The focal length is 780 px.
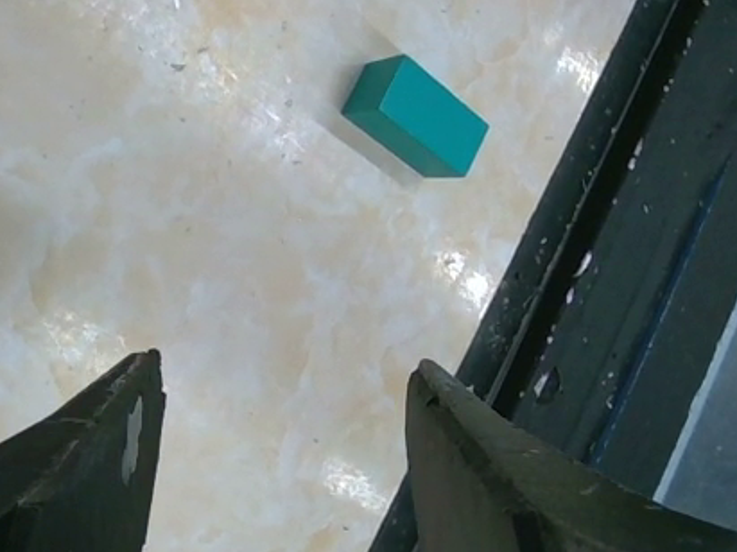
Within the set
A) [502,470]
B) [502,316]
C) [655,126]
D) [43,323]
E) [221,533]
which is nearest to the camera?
[502,470]

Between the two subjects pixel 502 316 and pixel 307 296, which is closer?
pixel 307 296

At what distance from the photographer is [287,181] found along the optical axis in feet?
0.97

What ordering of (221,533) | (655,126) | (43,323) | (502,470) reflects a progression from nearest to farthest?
(502,470)
(43,323)
(221,533)
(655,126)

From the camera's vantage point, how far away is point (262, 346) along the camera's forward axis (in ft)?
0.98

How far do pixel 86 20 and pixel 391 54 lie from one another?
125 millimetres

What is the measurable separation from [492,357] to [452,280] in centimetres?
4.7

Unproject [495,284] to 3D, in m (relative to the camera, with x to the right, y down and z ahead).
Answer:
(0.057, 0.004, 0.365)

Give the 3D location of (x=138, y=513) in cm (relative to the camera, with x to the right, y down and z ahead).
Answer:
(-3.7, 3.9, 12.2)

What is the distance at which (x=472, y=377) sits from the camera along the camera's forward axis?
0.36m

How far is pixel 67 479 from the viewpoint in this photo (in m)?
0.08

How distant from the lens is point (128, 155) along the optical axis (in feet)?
0.85

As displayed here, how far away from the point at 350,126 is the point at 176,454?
0.473 feet

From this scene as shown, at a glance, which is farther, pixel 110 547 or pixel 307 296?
pixel 307 296

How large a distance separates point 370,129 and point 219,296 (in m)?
0.09

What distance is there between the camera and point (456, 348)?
1.163ft

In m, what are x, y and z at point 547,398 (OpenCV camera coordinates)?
(0.085, 0.060, 0.388)

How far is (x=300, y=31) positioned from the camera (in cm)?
29.5

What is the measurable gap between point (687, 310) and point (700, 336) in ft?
0.06

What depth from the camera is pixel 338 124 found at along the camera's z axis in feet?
1.01

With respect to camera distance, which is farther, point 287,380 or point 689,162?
point 689,162

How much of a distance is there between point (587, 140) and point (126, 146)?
0.24 m

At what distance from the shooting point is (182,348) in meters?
0.28
